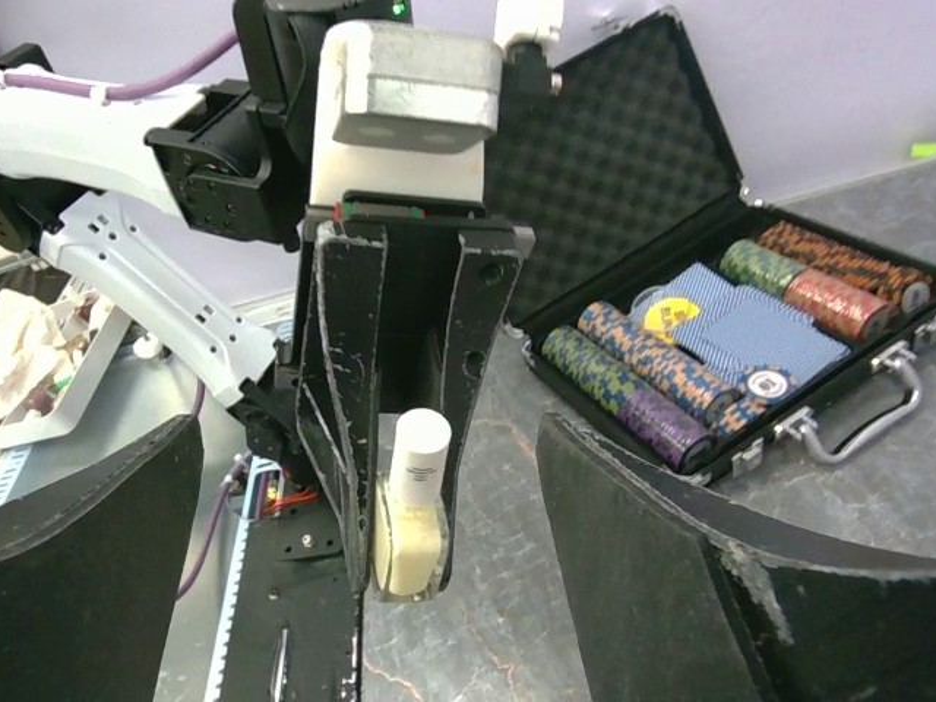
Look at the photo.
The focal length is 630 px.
(1) The small white bottle near (408, 549) or the white cap near (420, 442): which is more compact in the real world?
Solution: the white cap
(2) Which way, closer to the camera or farther from it, must the black case near (614, 171) be carried to arrive at the small white bottle near (408, 549)?
Solution: closer
(3) Moving the small white bottle near (408, 549) toward the black case near (614, 171): is that a move to the left or to the right in this view?
Solution: right
(4) The black case near (614, 171) is where the white cap near (420, 442) has to end up. Which way does it move, left or right?
Solution: right
(5) Moving the white cap near (420, 442) toward the small white bottle near (408, 549): up or down, as seen in the picture?
Solution: down
(6) Suppose the black case near (614, 171) doesn't move. Would the white cap near (420, 442) have to travel farther from the camera or closer to the camera to reach it?
Solution: farther
(7) To bring the white cap near (420, 442) over to the black case near (614, 171), does the robot need to move it down or up in the image?
Solution: up
